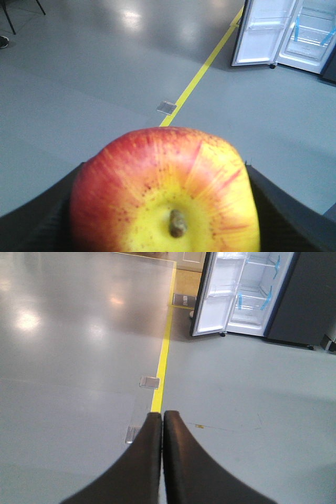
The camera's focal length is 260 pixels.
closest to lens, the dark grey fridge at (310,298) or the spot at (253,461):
the spot at (253,461)
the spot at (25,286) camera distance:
286 cm
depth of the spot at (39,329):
207 cm
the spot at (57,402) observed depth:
141 cm
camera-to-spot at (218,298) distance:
209 cm
